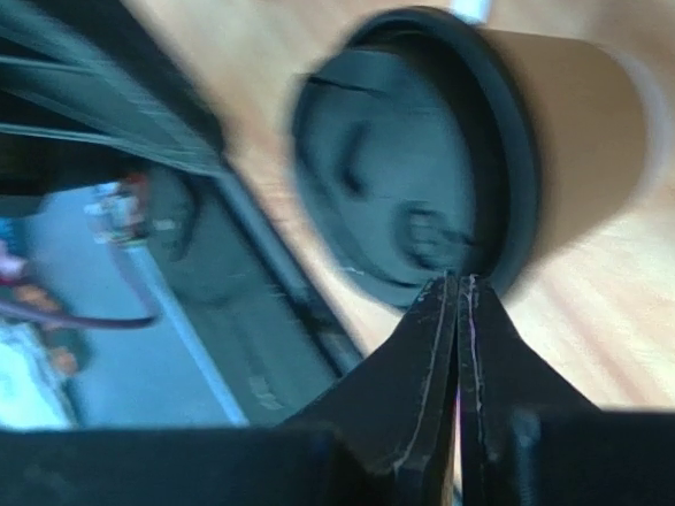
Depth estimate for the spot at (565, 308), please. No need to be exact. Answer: About 29 cm from the camera.
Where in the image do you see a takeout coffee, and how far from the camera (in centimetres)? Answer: (474, 161), 18 cm
